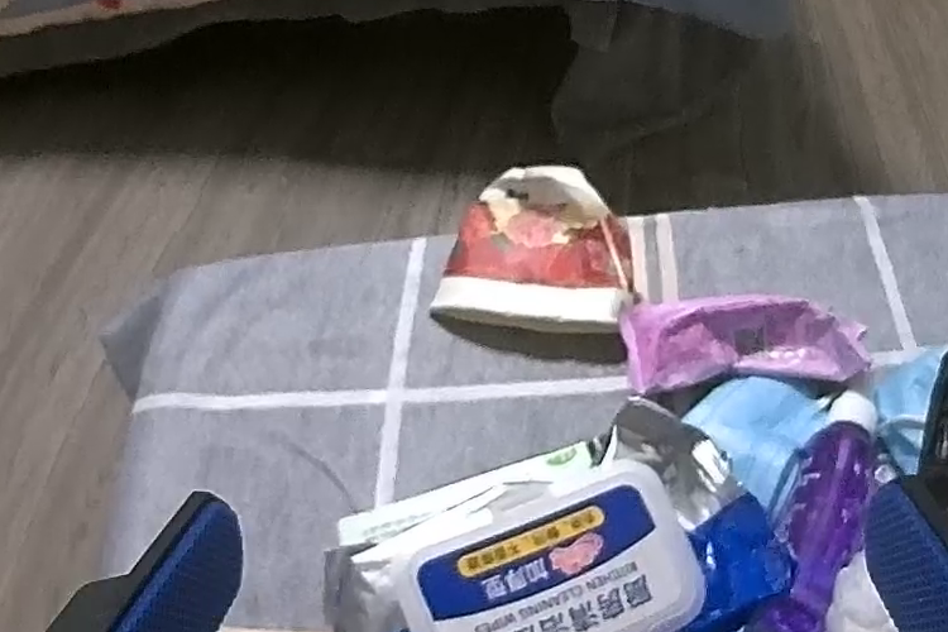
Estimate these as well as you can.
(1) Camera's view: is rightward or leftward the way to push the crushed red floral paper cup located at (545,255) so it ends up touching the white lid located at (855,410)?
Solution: Rightward
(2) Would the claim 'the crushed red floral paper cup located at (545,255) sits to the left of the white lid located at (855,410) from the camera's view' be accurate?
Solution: Yes
